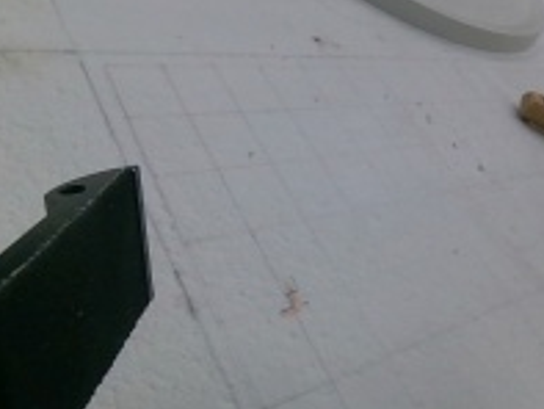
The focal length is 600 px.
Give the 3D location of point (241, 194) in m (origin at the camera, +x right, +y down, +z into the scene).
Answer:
(-0.008, -0.003, 0.183)

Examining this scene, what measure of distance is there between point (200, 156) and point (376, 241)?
6.1 cm

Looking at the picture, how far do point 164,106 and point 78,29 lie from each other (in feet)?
0.136

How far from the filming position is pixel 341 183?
202mm

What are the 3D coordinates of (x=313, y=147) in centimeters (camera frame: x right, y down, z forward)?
(1.5, -2.0, 20.9)

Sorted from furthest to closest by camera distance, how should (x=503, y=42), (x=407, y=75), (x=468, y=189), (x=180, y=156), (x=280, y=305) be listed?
(x=503, y=42)
(x=407, y=75)
(x=468, y=189)
(x=180, y=156)
(x=280, y=305)

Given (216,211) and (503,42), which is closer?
(216,211)

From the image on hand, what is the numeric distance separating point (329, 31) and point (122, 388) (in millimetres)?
188

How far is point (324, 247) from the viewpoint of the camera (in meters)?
0.181

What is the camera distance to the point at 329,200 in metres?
0.195

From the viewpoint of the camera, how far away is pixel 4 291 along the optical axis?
6.8 cm

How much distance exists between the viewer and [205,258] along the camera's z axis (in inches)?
6.43

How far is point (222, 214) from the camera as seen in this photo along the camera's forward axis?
0.575 ft

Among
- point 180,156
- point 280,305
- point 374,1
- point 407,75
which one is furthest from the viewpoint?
point 374,1

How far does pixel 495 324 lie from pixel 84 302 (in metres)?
0.141

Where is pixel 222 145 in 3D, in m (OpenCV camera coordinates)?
(-0.015, -0.019, 0.194)

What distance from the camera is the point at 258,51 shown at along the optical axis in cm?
23.6

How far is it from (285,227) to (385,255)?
33 mm

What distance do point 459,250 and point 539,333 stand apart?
37 millimetres

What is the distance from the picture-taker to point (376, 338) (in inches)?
6.52

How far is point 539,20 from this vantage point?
360 millimetres

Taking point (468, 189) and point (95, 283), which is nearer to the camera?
point (95, 283)
